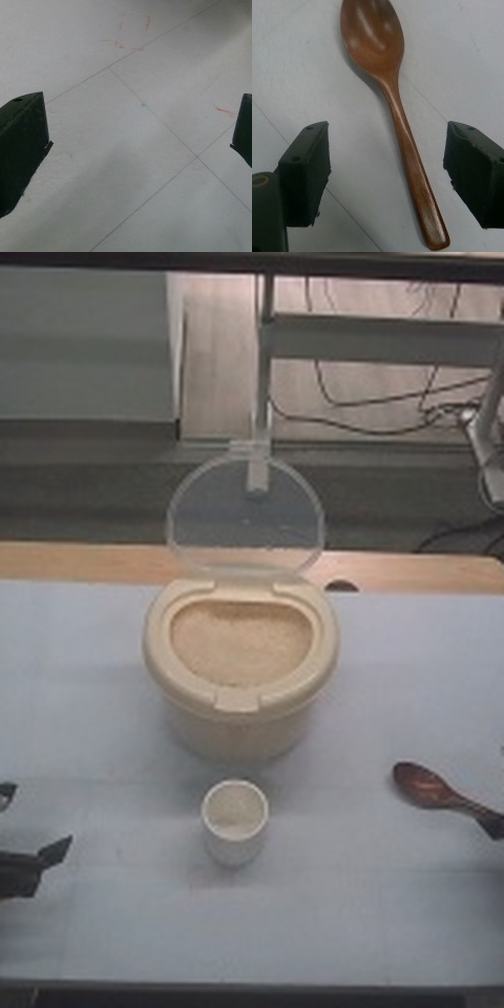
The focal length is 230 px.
How far from the camera would you say the smooth brown wooden spoon at [391, 105] is?
=> Approx. 15.7 cm.
Would you say point [405, 190] sits under 20 cm away from the camera? Answer yes or no.
=> Yes.
i need the depth for point [365, 86]
=> Approx. 16.5 cm.
